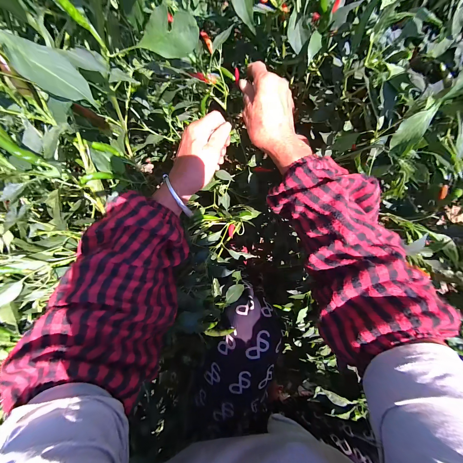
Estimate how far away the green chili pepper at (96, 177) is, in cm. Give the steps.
Edge pixels: (79, 180), (112, 174)
Actual span ≈ 3.6 cm
Apparent span = sqrt((112 - 79)^2 + (180 - 174)^2) = 34 px
Focal length ≈ 210 px
Depth = focal length * actual span / apparent span = 210 * 3.6 / 34 = 22.2 cm
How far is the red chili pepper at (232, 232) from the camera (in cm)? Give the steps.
Edge pixels: (232, 223), (230, 238)
Actual span ≈ 2.4 cm
Apparent span = sqrt((232 - 230)^2 + (238 - 223)^2) = 15 px
Depth = focal length * actual span / apparent span = 210 * 2.4 / 15 = 33.6 cm
